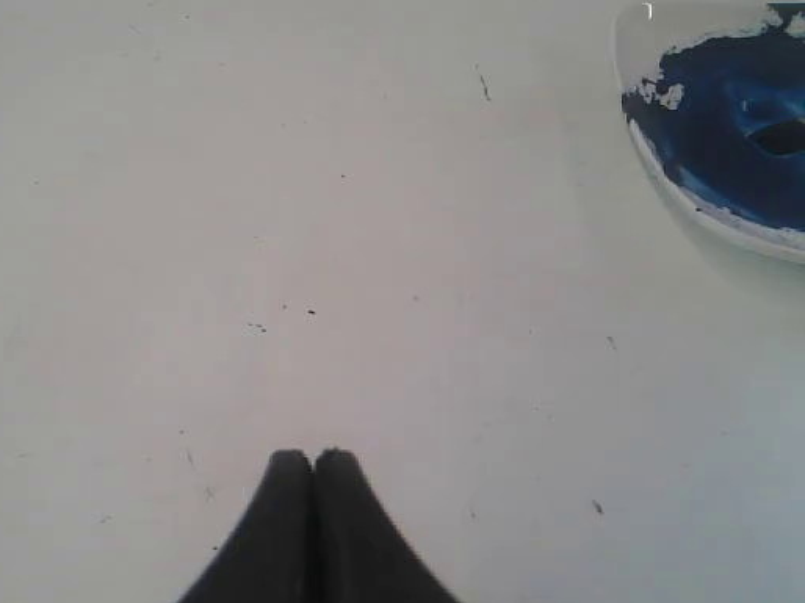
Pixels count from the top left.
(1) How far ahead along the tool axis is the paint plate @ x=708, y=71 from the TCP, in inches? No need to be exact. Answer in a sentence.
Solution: For the fingertips to be even with the paint plate @ x=708, y=71, the arm must advance 13 in.
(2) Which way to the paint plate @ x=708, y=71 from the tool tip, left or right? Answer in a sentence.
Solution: To line up with the paint plate @ x=708, y=71, the gripper must shift right.
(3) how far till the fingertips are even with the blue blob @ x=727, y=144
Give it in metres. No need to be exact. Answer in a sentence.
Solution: To be level with the blue blob @ x=727, y=144, the gripper must still advance 0.27 m.
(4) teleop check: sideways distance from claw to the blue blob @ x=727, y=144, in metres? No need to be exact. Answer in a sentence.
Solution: Lining my fingers up with the blue blob @ x=727, y=144 takes a sideways move of 0.20 m to the right.
